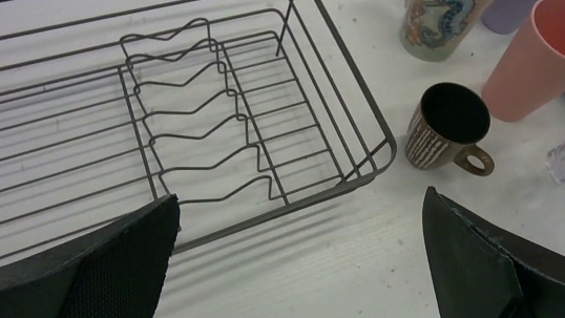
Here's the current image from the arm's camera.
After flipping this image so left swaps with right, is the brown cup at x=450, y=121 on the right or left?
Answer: left
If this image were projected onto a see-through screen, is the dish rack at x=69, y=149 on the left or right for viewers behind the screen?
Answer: right
